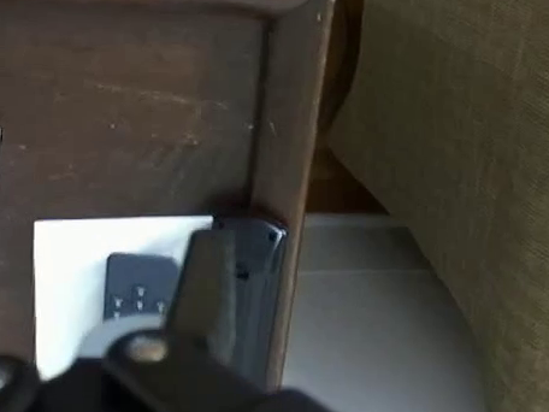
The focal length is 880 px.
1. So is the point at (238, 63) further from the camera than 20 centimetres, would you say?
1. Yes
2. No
1. Yes
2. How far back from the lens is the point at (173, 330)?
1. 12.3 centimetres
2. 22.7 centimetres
1. 12.3 centimetres
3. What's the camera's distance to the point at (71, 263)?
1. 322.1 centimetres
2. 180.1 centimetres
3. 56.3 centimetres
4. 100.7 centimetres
3. 56.3 centimetres
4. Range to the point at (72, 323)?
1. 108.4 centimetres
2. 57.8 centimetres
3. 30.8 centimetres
2. 57.8 centimetres
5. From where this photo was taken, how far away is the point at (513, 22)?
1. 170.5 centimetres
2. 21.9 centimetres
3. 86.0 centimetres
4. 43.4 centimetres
3. 86.0 centimetres
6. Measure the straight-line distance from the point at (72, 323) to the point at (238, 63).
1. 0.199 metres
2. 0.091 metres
1. 0.199 metres
